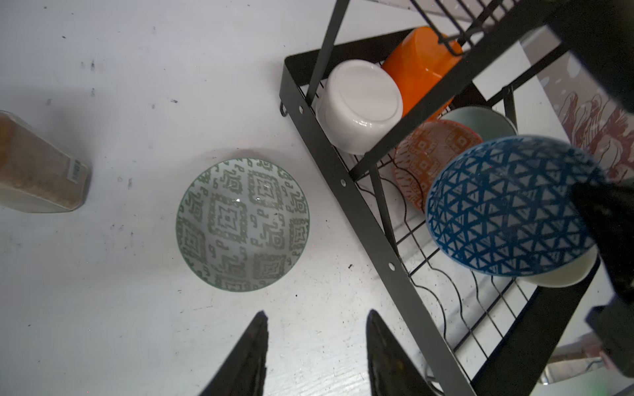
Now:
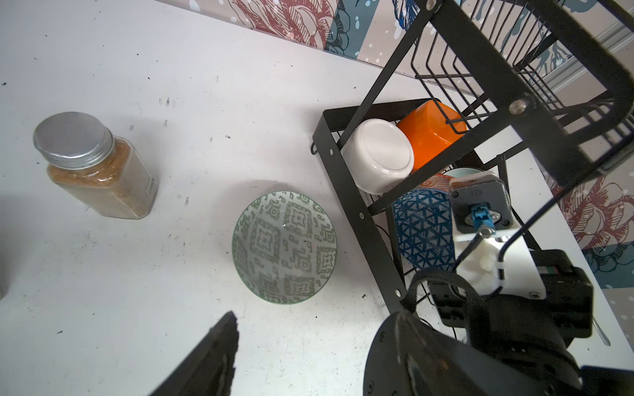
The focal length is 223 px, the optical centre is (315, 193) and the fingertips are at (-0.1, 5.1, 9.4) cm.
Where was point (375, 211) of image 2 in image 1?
[358, 176]
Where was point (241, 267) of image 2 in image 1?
[191, 254]
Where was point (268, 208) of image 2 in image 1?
[224, 180]
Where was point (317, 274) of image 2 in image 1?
[289, 250]
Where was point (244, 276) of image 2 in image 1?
[195, 265]
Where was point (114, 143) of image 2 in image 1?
out of view
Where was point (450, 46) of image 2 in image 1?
out of view
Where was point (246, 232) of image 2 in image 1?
[200, 212]
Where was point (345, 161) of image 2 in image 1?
[317, 118]
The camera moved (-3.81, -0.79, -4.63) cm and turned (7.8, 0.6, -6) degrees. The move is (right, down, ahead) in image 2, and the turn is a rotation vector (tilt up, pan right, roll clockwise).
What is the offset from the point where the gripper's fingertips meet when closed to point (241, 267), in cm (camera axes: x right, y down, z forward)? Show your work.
Same point in image 1: (191, 254)
Lens distortion: small
With the camera's turn undone = (191, 254) rotated by (-7.8, -0.6, 6) degrees = (175, 274)
Parallax in x = 175 - 241 = -66 px
Pixels from centre = 175 - 315 = -140 px
Depth = (focal length * move right - pixels from centre * move ahead) / parallax = (223 * (-3.81) - (-140) * (-4.63)) / (-66) = (-849.63 - 648.2) / (-66) = -1497.83 / (-66) = 22.7 cm
Right of the camera ~ -7.6 cm
Down from the camera ~ 7.0 cm
Offset = (right, down, depth) - fingertips = (-7.6, 7.0, 22.7) - (-0.1, 5.1, 9.4) = (-7.5, 1.9, 13.3) cm
Would closing now pinch that exact spot? no
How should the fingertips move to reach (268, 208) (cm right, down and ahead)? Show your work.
Same point in image 1: (224, 180)
Lens distortion: small
With the camera's turn undone = (224, 180) rotated by (-7.8, -0.6, 6) degrees = (222, 201)
Parallax in x = 222 - 268 = -46 px
Pixels from centre = 222 - 315 = -93 px
Depth = (focal length * move right - pixels from centre * move ahead) / parallax = (223 * (-3.81) - (-93) * (-4.63)) / (-46) = (-849.63 - 430.59) / (-46) = -1280.22 / (-46) = 27.8 cm
Right of the camera ~ -5.9 cm
Down from the camera ~ 1.7 cm
Offset = (right, down, depth) - fingertips = (-5.9, 1.7, 27.8) - (-0.1, 5.1, 9.4) = (-5.8, -3.4, 18.4) cm
Would closing now pinch that exact spot? no
